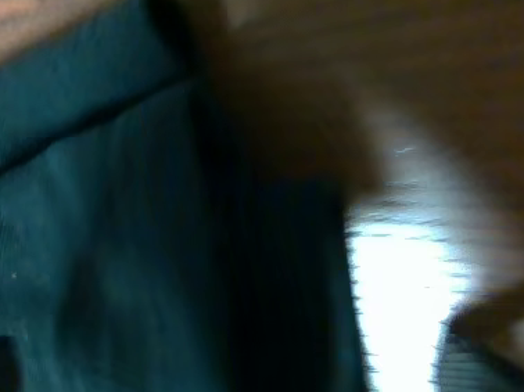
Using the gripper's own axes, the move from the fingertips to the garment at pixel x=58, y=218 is 3.9 cm to the left, 2.5 cm up and 2.4 cm forward.
